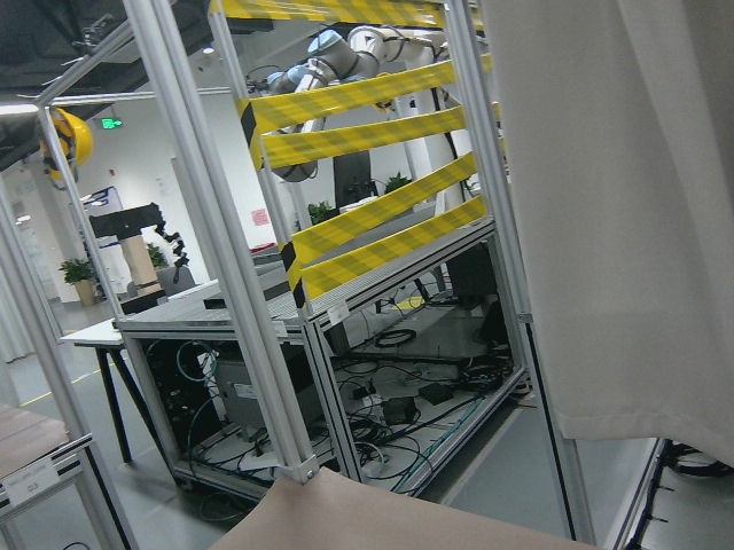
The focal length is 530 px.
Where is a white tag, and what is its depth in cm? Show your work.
Pixel: (31, 480)
Endpoints: (23, 468), (38, 494)
Span in the image = √((38 − 23)² + (494 − 468)²) = 30 px
Actual span ≈ 5.4 cm
Depth = focal length × actual span ÷ span in the image = 530 × 5.4 ÷ 30 = 95.4 cm
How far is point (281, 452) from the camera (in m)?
0.60
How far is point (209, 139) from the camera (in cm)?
55.2
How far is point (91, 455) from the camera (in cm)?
102.0
